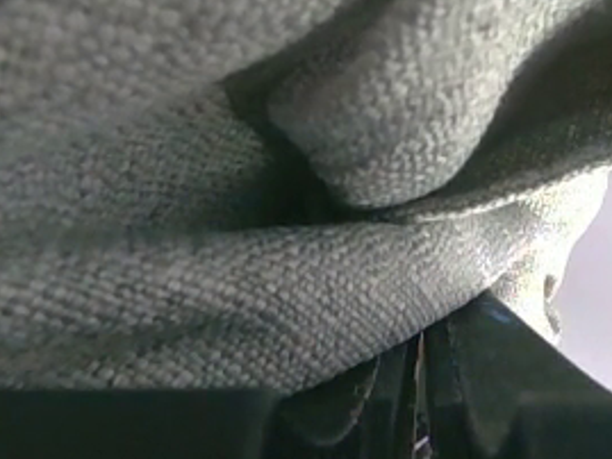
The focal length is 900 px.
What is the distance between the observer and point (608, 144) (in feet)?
0.278

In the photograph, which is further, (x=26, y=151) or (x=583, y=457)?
(x=26, y=151)

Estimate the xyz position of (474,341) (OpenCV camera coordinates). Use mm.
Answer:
(17, 11, 90)

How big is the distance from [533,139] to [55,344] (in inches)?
1.89

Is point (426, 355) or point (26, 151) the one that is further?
point (426, 355)

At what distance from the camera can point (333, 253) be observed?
7.9 cm

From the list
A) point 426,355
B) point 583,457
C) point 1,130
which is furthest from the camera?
point 426,355

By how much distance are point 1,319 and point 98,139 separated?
1.6cm

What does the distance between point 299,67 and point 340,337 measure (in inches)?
1.10

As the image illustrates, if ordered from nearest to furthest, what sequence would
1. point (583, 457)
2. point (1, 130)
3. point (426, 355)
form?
point (583, 457) → point (1, 130) → point (426, 355)

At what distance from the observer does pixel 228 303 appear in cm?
7.5

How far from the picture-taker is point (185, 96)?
0.202ft

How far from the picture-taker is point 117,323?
0.236 feet

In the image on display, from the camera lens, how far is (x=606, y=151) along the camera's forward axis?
85mm

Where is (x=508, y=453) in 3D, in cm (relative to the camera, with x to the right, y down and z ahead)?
(0.8, 0.9, 3.7)

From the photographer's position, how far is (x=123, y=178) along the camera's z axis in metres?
0.067

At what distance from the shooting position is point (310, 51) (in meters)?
0.062

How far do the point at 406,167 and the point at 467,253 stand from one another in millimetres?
24

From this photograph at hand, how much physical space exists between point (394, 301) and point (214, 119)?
0.091 ft

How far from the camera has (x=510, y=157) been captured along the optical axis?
8.8 centimetres

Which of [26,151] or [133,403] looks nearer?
[133,403]

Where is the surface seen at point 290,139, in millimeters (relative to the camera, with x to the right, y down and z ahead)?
(-1, -7, 73)
